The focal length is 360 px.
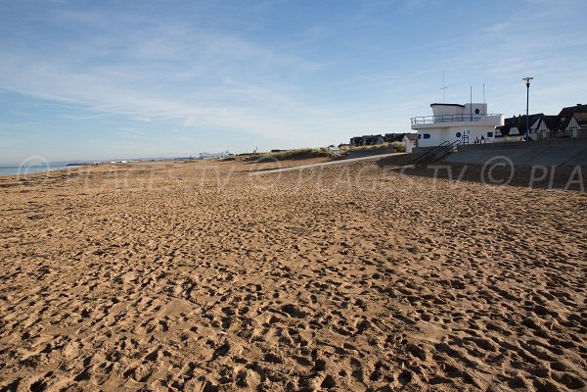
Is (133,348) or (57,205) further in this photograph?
(57,205)

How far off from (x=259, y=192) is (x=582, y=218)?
12.9 m

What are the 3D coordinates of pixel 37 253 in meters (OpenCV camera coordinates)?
(-5.65, 1.26, 7.96)

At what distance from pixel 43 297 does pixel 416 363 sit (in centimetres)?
539

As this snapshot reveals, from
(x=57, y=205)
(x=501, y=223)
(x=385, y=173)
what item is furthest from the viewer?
(x=385, y=173)

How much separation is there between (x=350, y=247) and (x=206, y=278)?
307 cm

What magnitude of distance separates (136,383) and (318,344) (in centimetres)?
187

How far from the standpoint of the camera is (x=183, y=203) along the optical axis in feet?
49.9

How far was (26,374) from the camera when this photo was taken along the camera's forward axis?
3611mm

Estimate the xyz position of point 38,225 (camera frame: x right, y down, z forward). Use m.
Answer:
(-7.77, 0.91, 10.98)

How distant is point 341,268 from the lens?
20.9 feet

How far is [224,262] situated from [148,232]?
12.4 feet

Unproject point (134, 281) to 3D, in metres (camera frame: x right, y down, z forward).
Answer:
(-2.66, 1.43, 6.04)

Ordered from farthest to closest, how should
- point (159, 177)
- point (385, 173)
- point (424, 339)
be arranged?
1. point (159, 177)
2. point (385, 173)
3. point (424, 339)

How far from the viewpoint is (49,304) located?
5254mm

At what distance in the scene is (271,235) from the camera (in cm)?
894

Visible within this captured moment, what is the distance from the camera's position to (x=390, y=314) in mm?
4605

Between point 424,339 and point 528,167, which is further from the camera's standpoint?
point 528,167

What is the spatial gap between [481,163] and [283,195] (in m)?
15.2

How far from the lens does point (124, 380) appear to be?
3469mm

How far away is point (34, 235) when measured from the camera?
9.71m

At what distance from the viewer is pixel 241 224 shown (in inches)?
405
